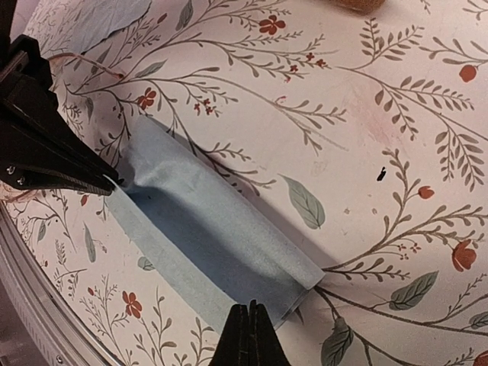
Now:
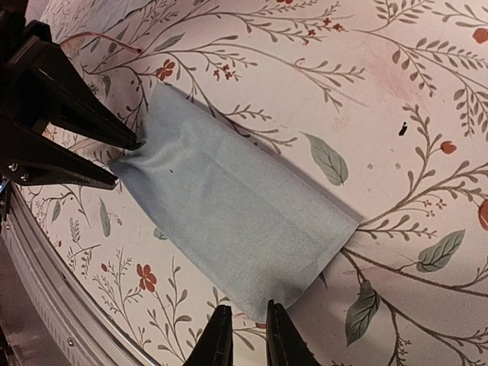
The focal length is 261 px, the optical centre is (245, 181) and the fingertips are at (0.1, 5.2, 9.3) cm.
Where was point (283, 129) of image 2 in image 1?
[262, 170]
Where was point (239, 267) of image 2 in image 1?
[220, 300]
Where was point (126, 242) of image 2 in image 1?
[112, 269]
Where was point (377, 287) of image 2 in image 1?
[351, 323]
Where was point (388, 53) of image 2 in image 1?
[371, 93]
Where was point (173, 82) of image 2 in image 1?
[154, 113]
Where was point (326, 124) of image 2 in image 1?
[305, 167]
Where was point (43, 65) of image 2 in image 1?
[18, 100]
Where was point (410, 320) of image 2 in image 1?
[383, 352]
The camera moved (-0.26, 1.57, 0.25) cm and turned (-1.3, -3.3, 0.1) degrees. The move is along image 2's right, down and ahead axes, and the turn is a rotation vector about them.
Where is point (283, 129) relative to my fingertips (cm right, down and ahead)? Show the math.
Same point in image 1: (262, 170)
Lens distortion: small
With the camera's turn undone = (262, 170) rotated by (1.3, 3.3, -0.1) degrees = (277, 164)
Parallax in y = 164 − 129 = 35 px
Pixels from centre = 164 − 181 = -17 px
Depth = (focal length × move down − pixels from centre × move ahead) ÷ parallax = (261 × 1.57 − (-17) × 0.25) ÷ 35 = (409.77 − (-4.25)) ÷ 35 = 414.02 ÷ 35 = 11.8 cm
Right of the camera = (x − centre x) × depth ÷ focal length = (283 − 245) × 11.8 ÷ 261 = 1.7 cm
Down from the camera = (y − centre y) × depth ÷ focal length = (129 − 181) × 11.8 ÷ 261 = -2.4 cm
Offset = (right, down, depth) − fingertips = (1.7, -2.4, 11.8) − (0.1, 5.2, 9.3) = (1.6, -7.6, 2.5) cm
Between the fingers? no
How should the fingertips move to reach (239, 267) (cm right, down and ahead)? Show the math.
Same point in image 1: (220, 300)
Lens distortion: too large to triangulate
Depth by eye ≈ 11.6 cm
Right of the camera ≈ -0.3 cm
Down from the camera ≈ 4.0 cm
Offset = (right, down, depth) − fingertips = (-0.3, 4.0, 11.6) − (0.1, 5.2, 9.3) = (-0.4, -1.2, 2.3) cm
Between the fingers? no
